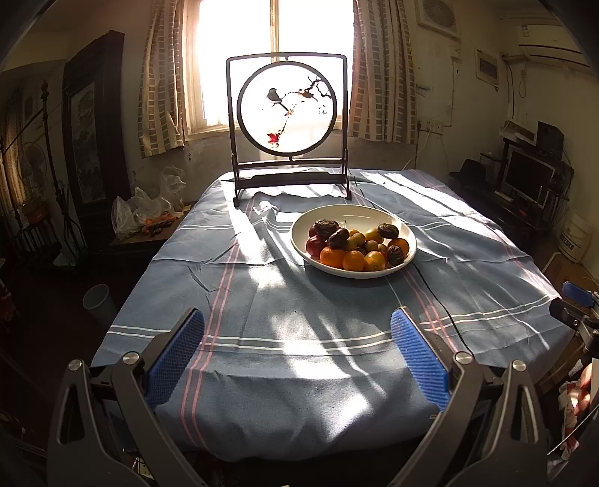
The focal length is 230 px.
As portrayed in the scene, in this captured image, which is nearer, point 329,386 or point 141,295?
point 329,386

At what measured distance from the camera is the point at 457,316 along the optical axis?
28.8 centimetres

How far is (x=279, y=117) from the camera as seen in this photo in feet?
1.98

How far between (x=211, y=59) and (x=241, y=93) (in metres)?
0.98

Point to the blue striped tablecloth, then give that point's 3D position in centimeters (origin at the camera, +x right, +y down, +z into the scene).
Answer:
(300, 318), at (0.4, 10.5, 32.1)

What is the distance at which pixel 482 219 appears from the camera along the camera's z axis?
532mm

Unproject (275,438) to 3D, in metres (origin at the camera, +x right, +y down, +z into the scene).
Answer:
(-0.022, 0.194, 0.172)

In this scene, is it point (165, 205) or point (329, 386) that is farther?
point (165, 205)

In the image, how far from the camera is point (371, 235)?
17.14 inches

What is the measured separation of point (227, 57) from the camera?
102.6cm

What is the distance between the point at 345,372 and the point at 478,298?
290mm

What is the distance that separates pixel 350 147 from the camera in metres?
1.27

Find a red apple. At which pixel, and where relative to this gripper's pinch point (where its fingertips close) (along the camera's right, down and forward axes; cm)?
[315, 245], offset (3.4, -3.5, 28.4)

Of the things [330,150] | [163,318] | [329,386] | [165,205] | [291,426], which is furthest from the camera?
[330,150]

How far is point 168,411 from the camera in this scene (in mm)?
181

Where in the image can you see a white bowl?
[374, 219]

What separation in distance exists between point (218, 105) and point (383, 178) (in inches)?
43.21

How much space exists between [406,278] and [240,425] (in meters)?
0.35

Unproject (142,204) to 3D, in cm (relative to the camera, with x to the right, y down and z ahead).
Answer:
(-89.6, -23.9, 110.6)

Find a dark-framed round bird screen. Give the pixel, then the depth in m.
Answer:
(288, 109), 0.594 m

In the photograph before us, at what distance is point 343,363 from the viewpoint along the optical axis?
0.25 metres
